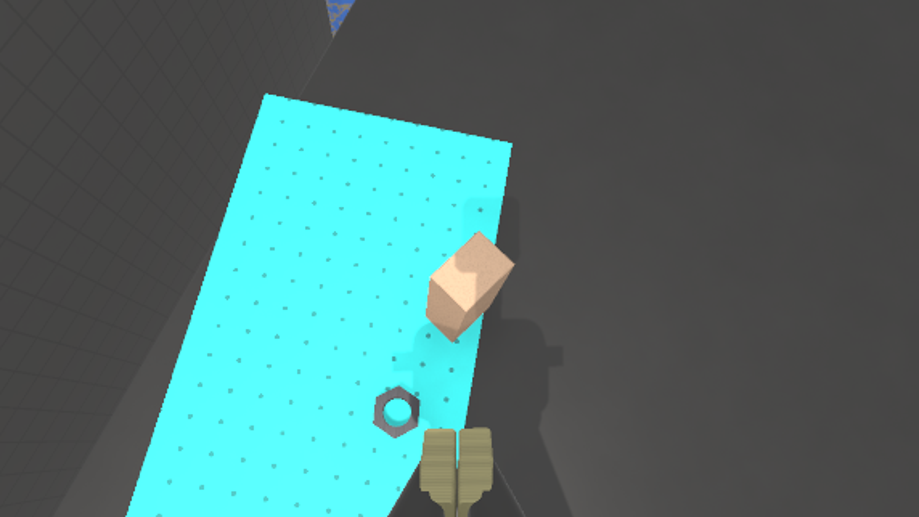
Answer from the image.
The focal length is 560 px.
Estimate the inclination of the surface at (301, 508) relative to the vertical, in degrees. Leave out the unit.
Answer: 90
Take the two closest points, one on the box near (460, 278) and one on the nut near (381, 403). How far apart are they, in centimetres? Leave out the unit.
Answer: 5.0
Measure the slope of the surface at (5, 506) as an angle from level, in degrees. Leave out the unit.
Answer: 90
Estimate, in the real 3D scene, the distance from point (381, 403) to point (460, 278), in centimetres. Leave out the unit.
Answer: 12.7
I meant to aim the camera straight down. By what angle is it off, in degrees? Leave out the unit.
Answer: 18
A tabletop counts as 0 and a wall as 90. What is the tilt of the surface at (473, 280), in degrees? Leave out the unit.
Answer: 0
